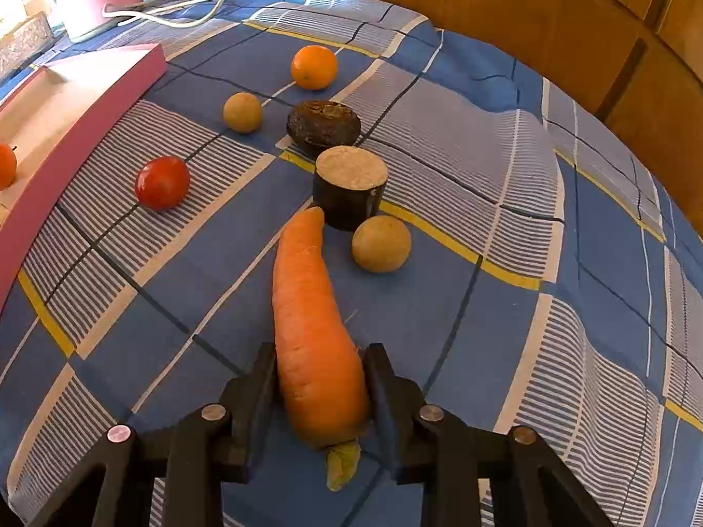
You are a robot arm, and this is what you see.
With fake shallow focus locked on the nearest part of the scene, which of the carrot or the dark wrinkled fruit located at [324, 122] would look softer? the dark wrinkled fruit
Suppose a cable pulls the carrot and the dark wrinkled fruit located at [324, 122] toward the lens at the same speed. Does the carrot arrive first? yes
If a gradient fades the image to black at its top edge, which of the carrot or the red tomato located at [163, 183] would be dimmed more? the red tomato
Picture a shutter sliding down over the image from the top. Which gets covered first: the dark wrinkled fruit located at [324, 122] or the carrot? the dark wrinkled fruit
